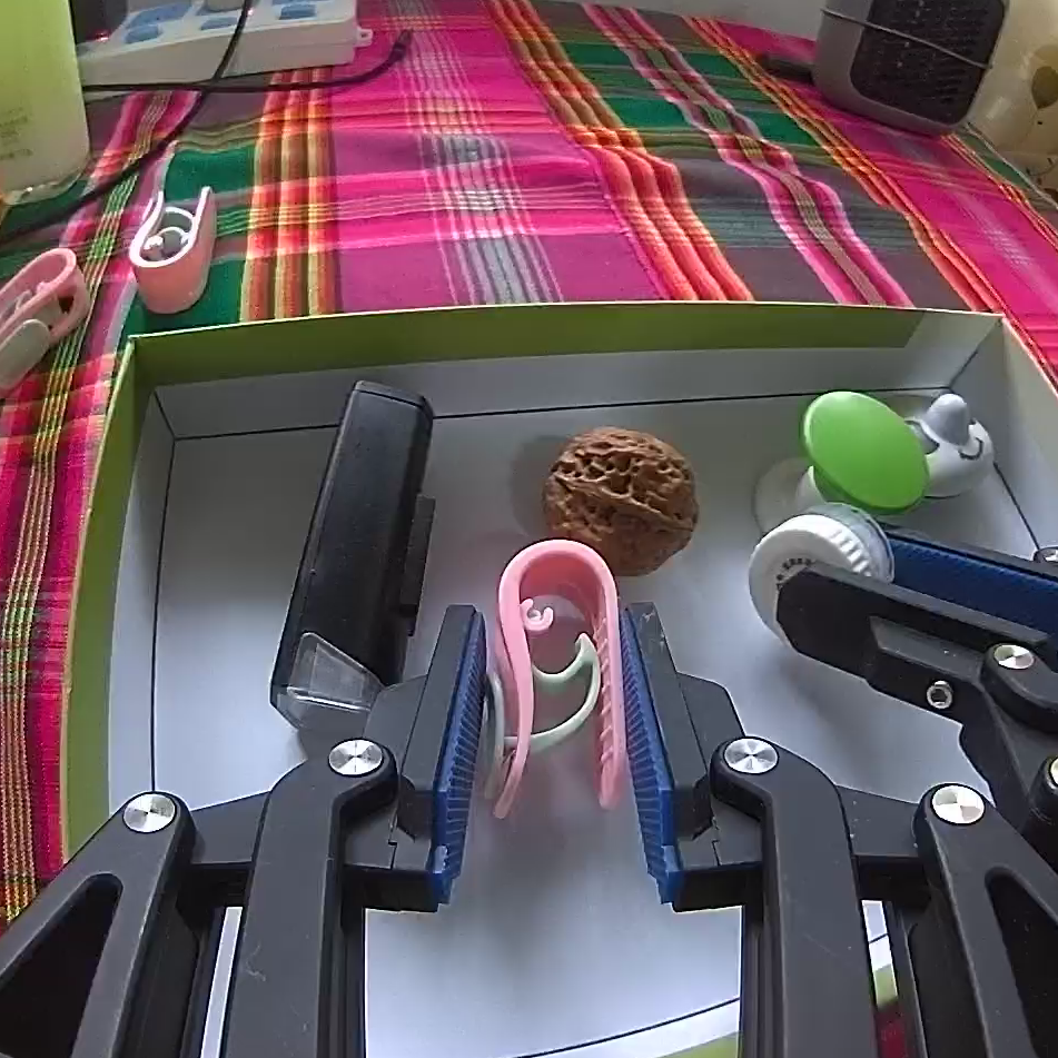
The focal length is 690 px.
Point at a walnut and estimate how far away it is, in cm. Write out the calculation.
Location: (619, 491)
Endpoints: (558, 457), (689, 537)
Apparent size = sqrt((689 - 558)**2 + (537 - 457)**2) = 153 px
Physical size ~ 3.1 cm
Depth = focal length * physical size / apparent size = 690 * 3.1 / 153 = 14.0 cm
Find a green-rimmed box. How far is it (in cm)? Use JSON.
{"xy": [551, 998], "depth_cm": 9.4}
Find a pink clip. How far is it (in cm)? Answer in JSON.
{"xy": [45, 299], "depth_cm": 15.3}
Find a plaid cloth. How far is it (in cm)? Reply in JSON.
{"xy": [594, 155], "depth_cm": 25.0}
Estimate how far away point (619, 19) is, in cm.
38.9
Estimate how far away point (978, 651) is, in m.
0.095
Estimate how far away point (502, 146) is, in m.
0.243
